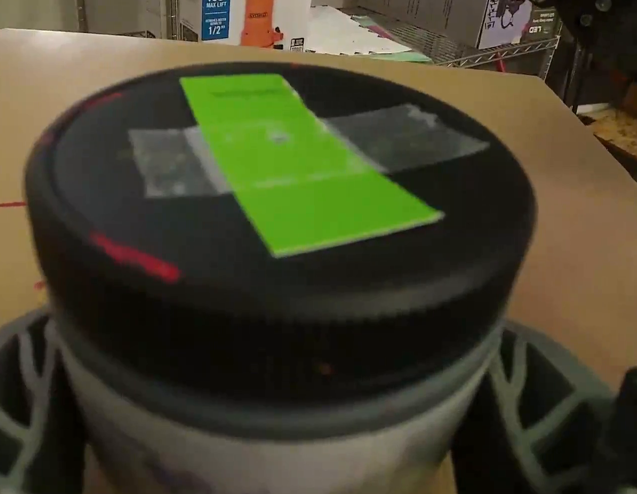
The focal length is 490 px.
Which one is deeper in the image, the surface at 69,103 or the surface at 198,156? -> surface at 69,103
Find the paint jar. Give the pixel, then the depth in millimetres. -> 268,475, 62 mm
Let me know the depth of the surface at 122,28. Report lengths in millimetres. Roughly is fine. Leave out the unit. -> 950
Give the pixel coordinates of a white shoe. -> not in the image
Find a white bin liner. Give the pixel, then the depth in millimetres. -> no white bin liner visible
